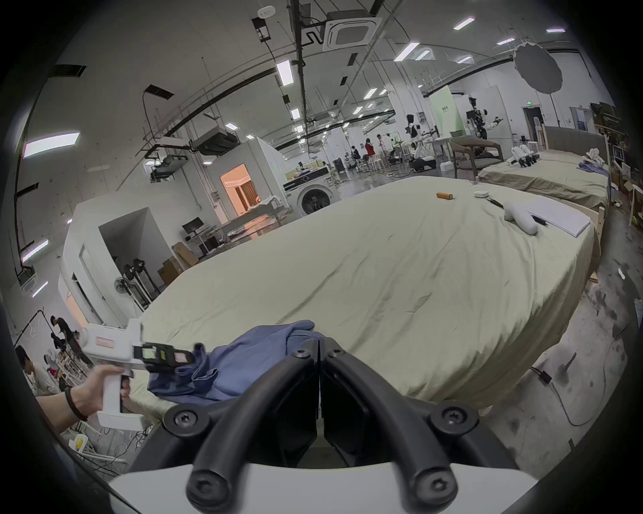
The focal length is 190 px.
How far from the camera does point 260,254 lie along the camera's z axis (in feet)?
2.785

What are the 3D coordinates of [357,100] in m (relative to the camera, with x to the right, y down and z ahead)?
(1.679, -7.343, 6.806)

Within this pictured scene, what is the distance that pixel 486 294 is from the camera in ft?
0.706

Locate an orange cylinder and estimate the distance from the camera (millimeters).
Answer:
(444,195), 589 millimeters

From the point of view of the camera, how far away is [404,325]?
0.819 feet

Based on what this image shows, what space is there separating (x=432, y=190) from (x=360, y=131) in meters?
8.486

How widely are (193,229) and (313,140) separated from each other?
19.947ft

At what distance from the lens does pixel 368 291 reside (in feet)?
1.151

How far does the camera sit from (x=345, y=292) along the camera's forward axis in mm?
378

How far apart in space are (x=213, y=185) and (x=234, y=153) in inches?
58.49

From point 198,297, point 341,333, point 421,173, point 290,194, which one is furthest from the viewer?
point 421,173

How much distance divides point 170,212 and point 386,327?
22.793 feet

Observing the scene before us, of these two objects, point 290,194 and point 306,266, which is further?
point 290,194

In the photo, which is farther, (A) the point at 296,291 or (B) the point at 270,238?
(B) the point at 270,238

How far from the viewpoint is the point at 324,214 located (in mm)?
1056

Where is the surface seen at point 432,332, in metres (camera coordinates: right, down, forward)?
(0.149, 0.101, 0.217)

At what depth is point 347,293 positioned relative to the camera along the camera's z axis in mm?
371

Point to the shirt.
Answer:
(249, 358)

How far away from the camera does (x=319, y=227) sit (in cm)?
85.3
